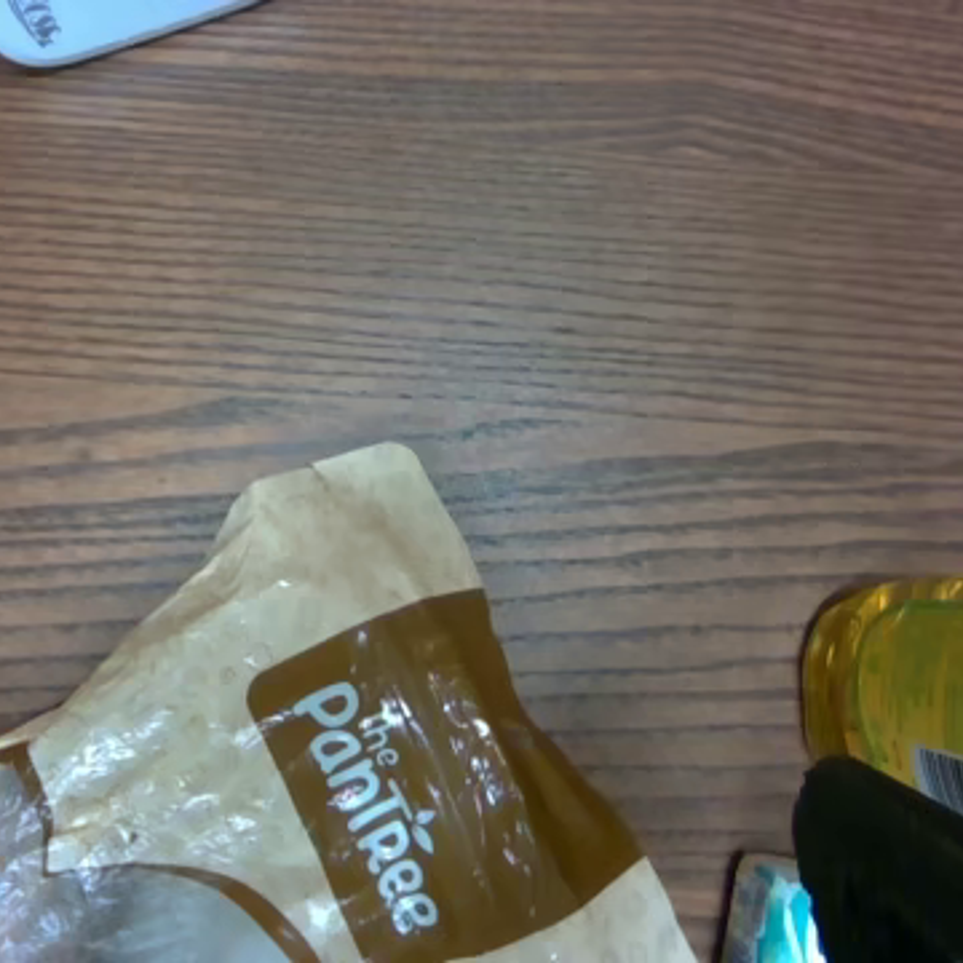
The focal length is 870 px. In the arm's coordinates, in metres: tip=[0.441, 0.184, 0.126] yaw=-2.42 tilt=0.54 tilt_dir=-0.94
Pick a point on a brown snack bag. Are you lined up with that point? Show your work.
Brown snack bag: at (292, 793)
Spot straight below the gripper: (359, 689)
Offset right in the image ≈ -0.014 m
Offset up in the image ≈ -0.021 m
Image right, in the arm's axes = (cos(yaw), sin(yaw)) = (cos(-2.42), sin(-2.42)) = (-0.751, -0.661)
Image up, in the arm's axes = (-sin(yaw), cos(yaw)) = (0.661, -0.751)
Move = offset right · image right + offset up · image up = -0.014 · (-0.751, -0.661) + (-0.021) · (0.661, -0.751) = (-0.003, 0.025) m
New position = tip + move = (0.441, 0.184) + (-0.003, 0.025) = (0.438, 0.209) m
Distance to move = √((-0.003)² + 0.025²) = 0.025 m
Lined up (within 0.02 m)? 0.025 ≥ 0.02, so no
